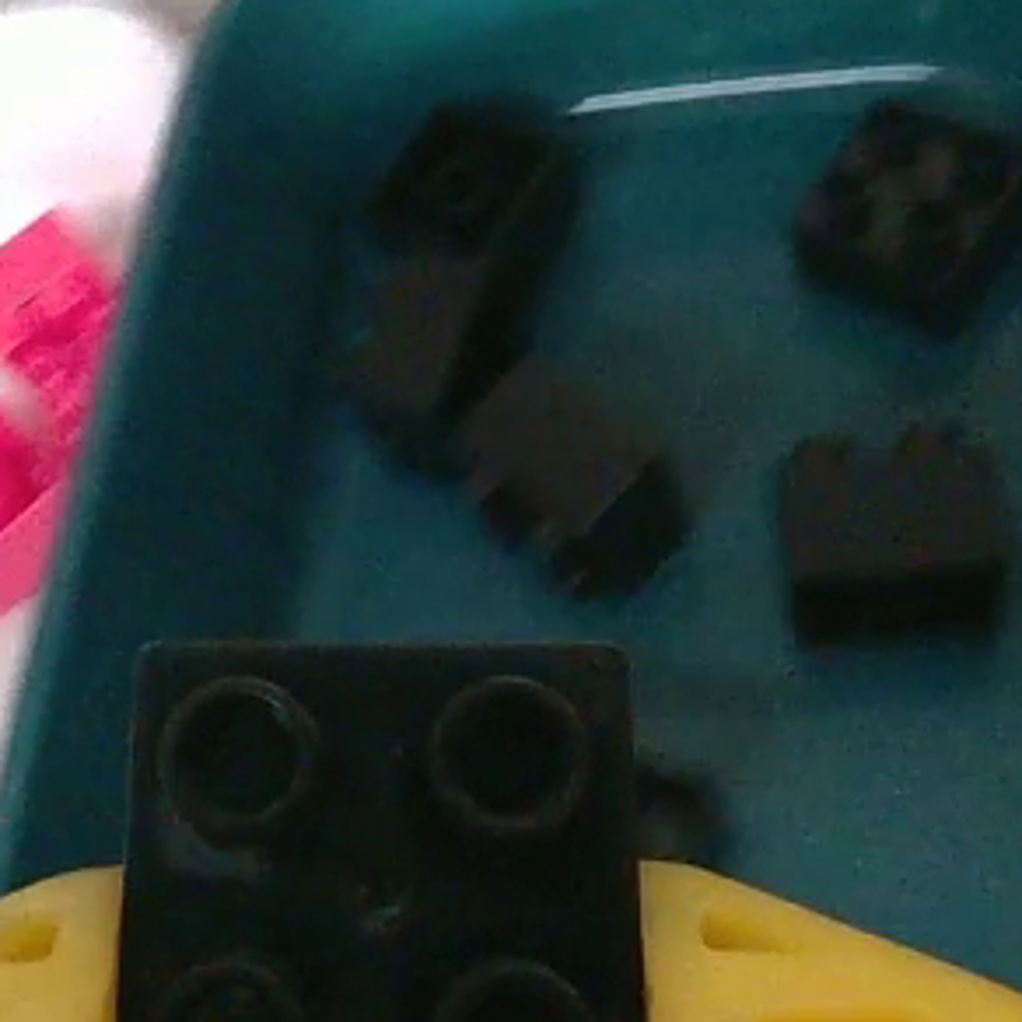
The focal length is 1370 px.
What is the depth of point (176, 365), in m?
0.232
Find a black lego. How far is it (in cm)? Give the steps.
Location: (383, 904)
Edges: (122, 914), (643, 920)
Apparent size = sqrt((643 - 122)**2 + (920 - 914)**2) = 521 px
Actual size ~ 3.1 cm
Depth = focal length * actual size / apparent size = 1370 * 3.1 / 521 = 8.2 cm
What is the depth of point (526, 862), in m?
0.080
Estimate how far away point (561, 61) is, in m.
0.281
